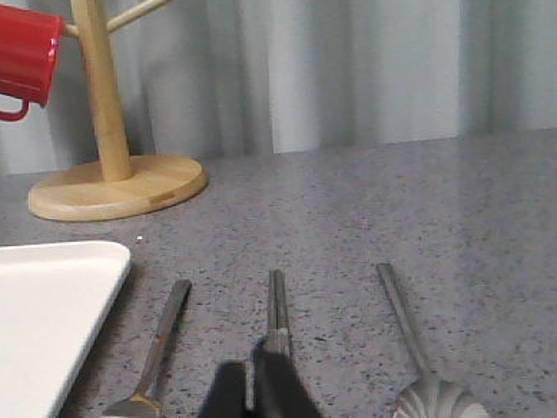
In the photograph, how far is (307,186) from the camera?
567mm

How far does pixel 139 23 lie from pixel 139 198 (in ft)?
0.61

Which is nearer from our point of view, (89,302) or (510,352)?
(510,352)

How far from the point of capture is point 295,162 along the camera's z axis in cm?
63.5

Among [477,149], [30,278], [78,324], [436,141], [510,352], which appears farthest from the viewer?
[436,141]

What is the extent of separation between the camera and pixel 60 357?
341 mm

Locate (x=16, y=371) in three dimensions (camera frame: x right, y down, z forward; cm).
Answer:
(-12.5, 7.8, 33.1)

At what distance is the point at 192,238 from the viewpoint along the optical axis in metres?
0.48

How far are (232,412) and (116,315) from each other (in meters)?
0.30

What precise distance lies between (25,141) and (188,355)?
418 millimetres

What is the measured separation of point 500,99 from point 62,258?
0.44 m

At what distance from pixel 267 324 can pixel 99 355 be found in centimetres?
8.5

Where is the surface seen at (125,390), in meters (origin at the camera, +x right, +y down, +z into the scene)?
(-0.069, 0.081, 0.313)

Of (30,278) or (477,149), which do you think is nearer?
(30,278)

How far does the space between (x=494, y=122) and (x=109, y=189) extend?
36.9cm

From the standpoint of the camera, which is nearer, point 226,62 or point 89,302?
point 89,302

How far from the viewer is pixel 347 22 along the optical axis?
25.50 inches

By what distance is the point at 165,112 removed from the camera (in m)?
0.66

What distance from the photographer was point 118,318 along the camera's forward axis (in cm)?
37.7

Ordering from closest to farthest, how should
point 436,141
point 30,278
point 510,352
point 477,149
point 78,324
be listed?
point 510,352, point 78,324, point 30,278, point 477,149, point 436,141

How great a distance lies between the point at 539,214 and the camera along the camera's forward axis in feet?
1.55

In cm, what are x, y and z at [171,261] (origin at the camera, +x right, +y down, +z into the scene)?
(-6.8, 3.3, 44.5)

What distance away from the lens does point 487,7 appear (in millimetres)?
644
